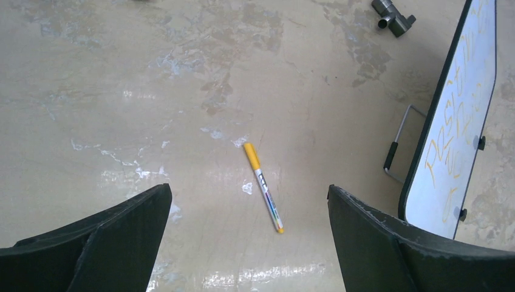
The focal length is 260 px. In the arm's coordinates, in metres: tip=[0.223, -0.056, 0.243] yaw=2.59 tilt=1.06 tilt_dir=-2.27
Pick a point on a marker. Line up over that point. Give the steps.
Marker: at (249, 147)
Going straight down, the gripper lands at: (211, 197)
Error right in the image ≈ 0.051 m
Error up in the image ≈ 0.073 m
Image right, in the arm's axes = (cos(yaw), sin(yaw)) = (cos(2.59), sin(2.59)) = (-0.852, 0.524)
Image up, in the arm's axes = (-sin(yaw), cos(yaw)) = (-0.524, -0.852)
Move = error right · image right + error up · image up = 0.051 · (-0.852, 0.524) + 0.073 · (-0.524, -0.852) = (-0.082, -0.035) m
Goal = tip + move = (0.223, -0.056) + (-0.082, -0.035) = (0.141, -0.091) m
Length of the move = √((-0.082)² + (-0.035)²) = 0.089 m
Lined up before moving (within 0.02 m)? 0.089 ≥ 0.02, so no
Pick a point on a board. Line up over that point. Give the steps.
Board: at (435, 187)
Going straight down, the gripper lands at: (211, 197)
Error right in the image ≈ 0.251 m
Error up in the image ≈ 0.011 m
Image right, in the arm's axes = (cos(yaw), sin(yaw)) = (cos(2.59), sin(2.59)) = (-0.852, 0.524)
Image up, in the arm's axes = (-sin(yaw), cos(yaw)) = (-0.524, -0.852)
Move = error right · image right + error up · image up = 0.251 · (-0.852, 0.524) + 0.011 · (-0.524, -0.852) = (-0.220, 0.122) m
Goal = tip + move = (0.223, -0.056) + (-0.220, 0.122) = (0.003, 0.066) m
Length of the move = √((-0.220)² + 0.122²) = 0.252 m
Lined up before moving (within 0.02 m)? 0.252 ≥ 0.02, so no
